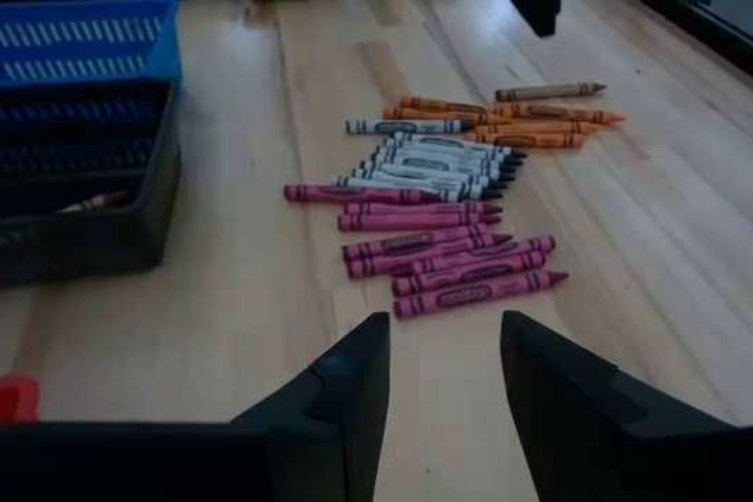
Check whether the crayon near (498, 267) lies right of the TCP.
Yes
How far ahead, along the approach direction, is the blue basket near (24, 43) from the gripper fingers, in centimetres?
25.6 cm
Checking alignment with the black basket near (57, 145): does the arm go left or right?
Left
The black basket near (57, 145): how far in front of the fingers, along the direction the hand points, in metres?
0.172 m
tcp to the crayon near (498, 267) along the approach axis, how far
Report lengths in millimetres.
117 mm
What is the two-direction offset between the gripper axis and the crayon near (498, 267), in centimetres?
Right: 3.8 cm, down: 3.2 cm
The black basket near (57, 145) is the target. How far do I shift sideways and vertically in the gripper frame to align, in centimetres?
Left: 21.3 cm, up: 2.2 cm
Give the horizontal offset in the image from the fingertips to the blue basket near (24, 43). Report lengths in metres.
Left: 0.280 m
